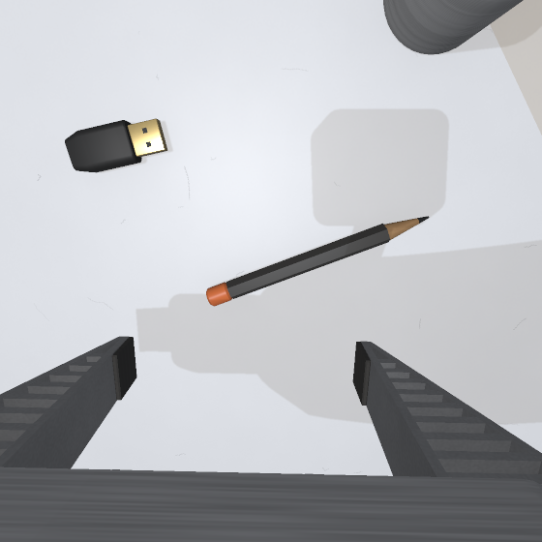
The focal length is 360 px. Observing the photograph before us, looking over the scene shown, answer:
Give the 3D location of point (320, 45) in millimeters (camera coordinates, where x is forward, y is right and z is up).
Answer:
(138, 19, 88)

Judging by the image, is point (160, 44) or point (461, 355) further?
point (461, 355)

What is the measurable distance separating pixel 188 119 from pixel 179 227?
45mm

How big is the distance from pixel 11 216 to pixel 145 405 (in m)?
0.11

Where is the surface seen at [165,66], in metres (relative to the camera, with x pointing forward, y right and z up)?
(0.140, -0.042, 0.081)

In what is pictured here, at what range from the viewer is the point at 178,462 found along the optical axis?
0.19m

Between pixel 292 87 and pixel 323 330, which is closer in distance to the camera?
pixel 292 87

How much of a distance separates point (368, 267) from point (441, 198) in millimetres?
42

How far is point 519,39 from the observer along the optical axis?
0.14m

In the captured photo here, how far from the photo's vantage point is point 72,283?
16.3cm

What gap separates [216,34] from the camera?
0.450ft

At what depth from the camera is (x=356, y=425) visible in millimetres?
181

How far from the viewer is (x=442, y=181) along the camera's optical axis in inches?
5.92

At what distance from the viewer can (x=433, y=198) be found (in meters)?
0.15

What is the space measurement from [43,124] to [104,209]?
1.59 inches

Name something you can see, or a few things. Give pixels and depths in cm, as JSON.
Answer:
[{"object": "pencil", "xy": [309, 260], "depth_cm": 15.1}, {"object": "USB stick", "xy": [114, 144], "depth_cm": 13.8}]

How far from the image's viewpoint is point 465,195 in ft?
0.50
